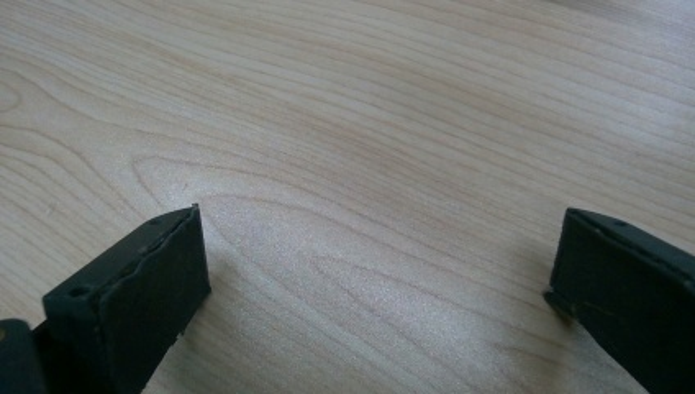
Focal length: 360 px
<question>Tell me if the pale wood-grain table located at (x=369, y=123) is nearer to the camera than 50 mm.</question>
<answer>No.</answer>
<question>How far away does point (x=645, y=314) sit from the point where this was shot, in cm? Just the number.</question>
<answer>6.2</answer>
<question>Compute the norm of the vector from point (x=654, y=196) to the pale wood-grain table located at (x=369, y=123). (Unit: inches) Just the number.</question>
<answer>3.6</answer>
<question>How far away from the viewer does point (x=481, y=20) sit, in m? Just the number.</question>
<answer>0.143</answer>
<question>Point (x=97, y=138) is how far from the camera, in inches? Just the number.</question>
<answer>4.6</answer>
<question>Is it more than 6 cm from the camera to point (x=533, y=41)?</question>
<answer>Yes.</answer>
